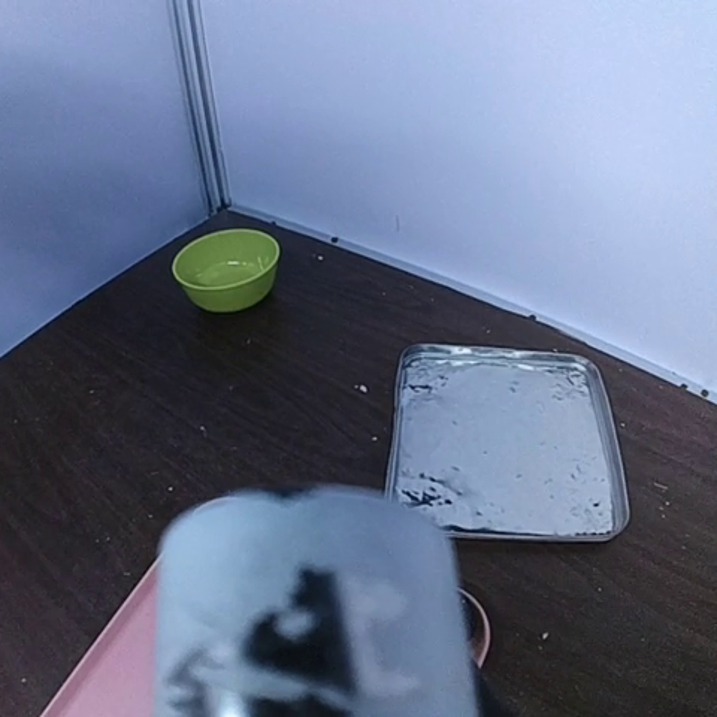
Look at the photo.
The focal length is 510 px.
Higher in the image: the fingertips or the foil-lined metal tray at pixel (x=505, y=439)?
the foil-lined metal tray at pixel (x=505, y=439)
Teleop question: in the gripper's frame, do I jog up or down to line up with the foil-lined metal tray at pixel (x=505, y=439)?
down
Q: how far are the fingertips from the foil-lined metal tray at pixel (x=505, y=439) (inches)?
12.9
